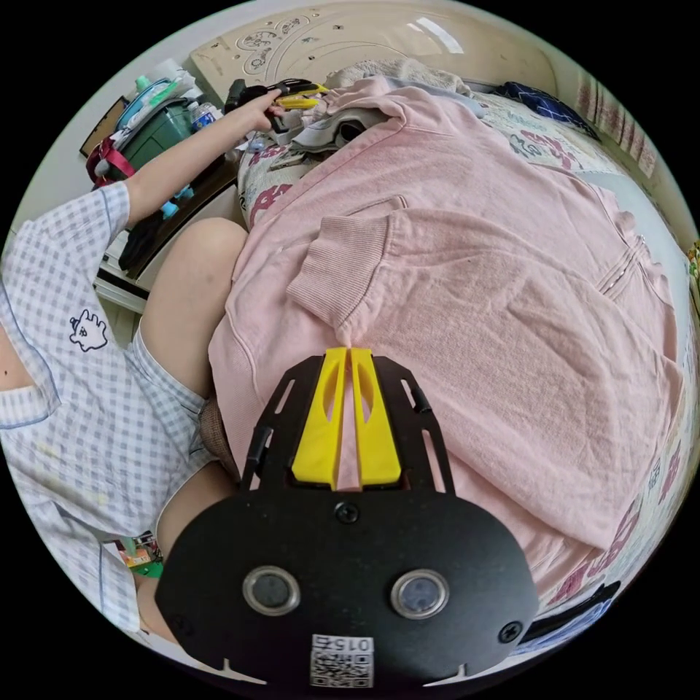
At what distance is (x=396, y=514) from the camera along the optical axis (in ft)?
0.145

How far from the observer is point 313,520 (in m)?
0.043

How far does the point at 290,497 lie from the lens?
0.048 m

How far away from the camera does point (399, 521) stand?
0.139 feet

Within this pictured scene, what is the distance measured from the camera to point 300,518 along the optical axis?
4.4 cm

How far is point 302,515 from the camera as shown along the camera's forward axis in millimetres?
44
